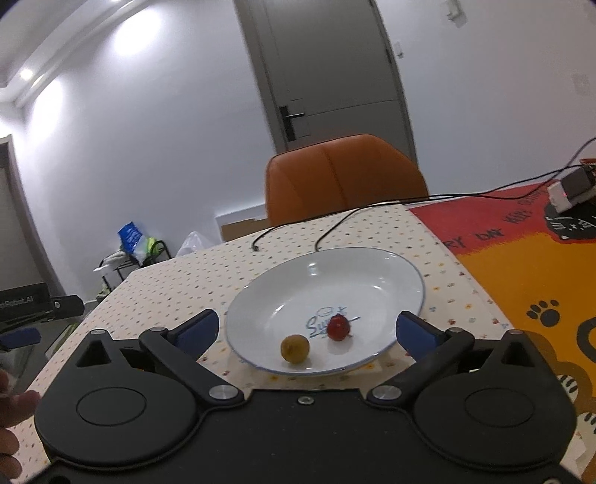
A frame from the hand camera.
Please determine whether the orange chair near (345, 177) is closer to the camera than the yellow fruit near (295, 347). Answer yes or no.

no

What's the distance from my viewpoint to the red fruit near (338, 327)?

25 cm

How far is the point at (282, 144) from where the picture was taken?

164 cm

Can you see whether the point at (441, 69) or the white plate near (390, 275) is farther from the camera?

the point at (441, 69)

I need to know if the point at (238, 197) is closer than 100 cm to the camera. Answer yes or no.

no

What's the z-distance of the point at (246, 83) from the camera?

149 cm

